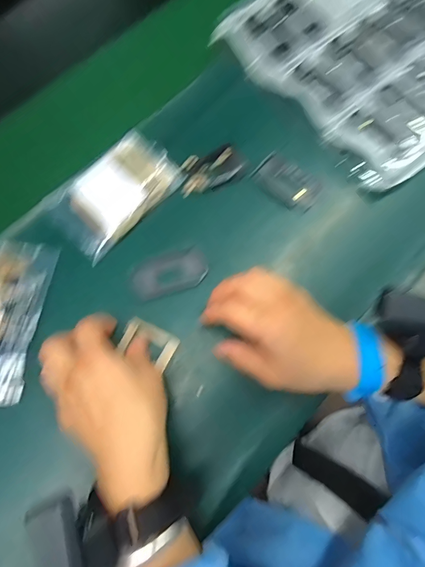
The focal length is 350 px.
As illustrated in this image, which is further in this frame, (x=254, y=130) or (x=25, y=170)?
(x=254, y=130)

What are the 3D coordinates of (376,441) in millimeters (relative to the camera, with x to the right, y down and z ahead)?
(184, 178, 386)

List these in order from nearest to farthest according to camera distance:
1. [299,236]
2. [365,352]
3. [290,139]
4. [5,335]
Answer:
[365,352]
[5,335]
[299,236]
[290,139]

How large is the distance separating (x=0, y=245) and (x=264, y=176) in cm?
29.1

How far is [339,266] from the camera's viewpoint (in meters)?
0.37

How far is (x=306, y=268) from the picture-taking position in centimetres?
37.6

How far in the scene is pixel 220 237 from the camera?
38.3cm

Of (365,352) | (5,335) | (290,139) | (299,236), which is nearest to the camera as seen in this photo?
(365,352)

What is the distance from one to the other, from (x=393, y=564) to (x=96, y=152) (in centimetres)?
48.6

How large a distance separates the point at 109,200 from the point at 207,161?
4.78 inches

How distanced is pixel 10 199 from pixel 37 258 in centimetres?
8.1

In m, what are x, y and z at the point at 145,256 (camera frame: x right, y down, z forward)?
(-0.070, -0.028, 0.365)

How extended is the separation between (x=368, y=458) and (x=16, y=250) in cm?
43.0

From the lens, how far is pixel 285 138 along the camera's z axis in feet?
1.42

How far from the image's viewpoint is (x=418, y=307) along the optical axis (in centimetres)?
28.5

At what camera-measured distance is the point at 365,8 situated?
46.3 centimetres

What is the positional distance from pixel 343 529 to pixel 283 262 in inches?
10.60

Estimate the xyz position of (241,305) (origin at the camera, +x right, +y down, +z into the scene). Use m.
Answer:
(0.025, 0.019, 0.297)

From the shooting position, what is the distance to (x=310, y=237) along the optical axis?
1.258ft

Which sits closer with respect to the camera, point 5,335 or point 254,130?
point 5,335

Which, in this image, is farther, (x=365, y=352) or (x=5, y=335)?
(x=5, y=335)

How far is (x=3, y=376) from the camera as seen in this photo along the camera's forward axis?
0.32 meters

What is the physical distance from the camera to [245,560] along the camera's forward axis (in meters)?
0.38
